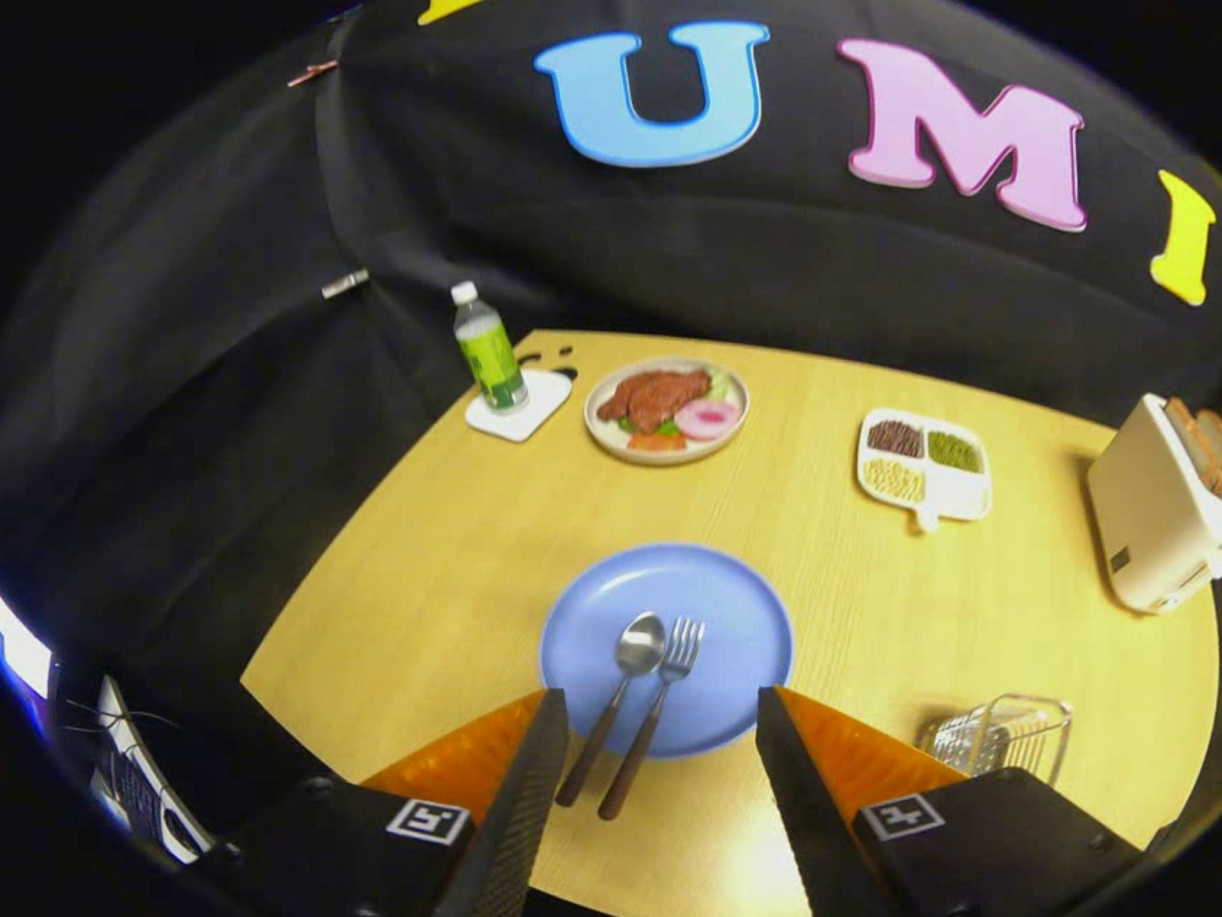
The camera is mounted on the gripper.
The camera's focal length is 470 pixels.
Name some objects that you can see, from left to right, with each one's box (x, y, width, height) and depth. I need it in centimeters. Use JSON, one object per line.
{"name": "green plastic bottle", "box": [451, 282, 77, 130], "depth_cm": 51.7}
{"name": "white square coaster", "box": [464, 369, 109, 74], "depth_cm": 65.9}
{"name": "blue plate", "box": [541, 544, 251, 215], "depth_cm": 37.0}
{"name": "silver spoon", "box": [555, 612, 112, 194], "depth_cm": 37.5}
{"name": "plate of food", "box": [583, 357, 168, 109], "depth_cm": 57.3}
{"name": "silver fork", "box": [599, 618, 105, 202], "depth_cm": 38.1}
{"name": "white divided tray", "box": [856, 408, 136, 124], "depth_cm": 45.5}

